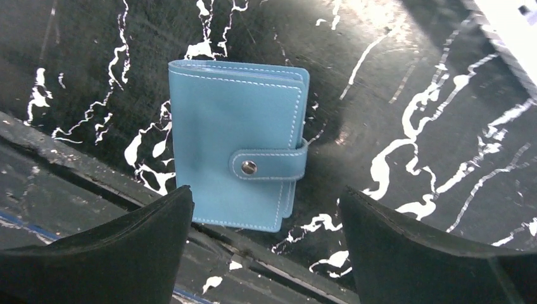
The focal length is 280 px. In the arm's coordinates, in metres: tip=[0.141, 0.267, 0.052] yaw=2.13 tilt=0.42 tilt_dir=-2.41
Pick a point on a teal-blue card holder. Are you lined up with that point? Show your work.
Teal-blue card holder: at (239, 101)
Spot straight below the gripper: (267, 173)
Gap right in the image ≈ -0.015 m
Gap up in the image ≈ 0.044 m
Image right, in the arm's axes = (cos(yaw), sin(yaw)) = (cos(2.13), sin(2.13)) = (-0.531, 0.848)
Image up, in the arm's axes = (-sin(yaw), cos(yaw)) = (-0.848, -0.531)
Move = gap right · image right + gap up · image up = -0.015 · (-0.531, 0.848) + 0.044 · (-0.848, -0.531) = (-0.029, -0.036) m
Goal = tip + move = (0.141, 0.267) + (-0.029, -0.036) = (0.112, 0.231) m
Length of the move = √((-0.029)² + (-0.036)²) = 0.046 m
Lined up (within 0.02 m)? 0.046 ≥ 0.02, so no
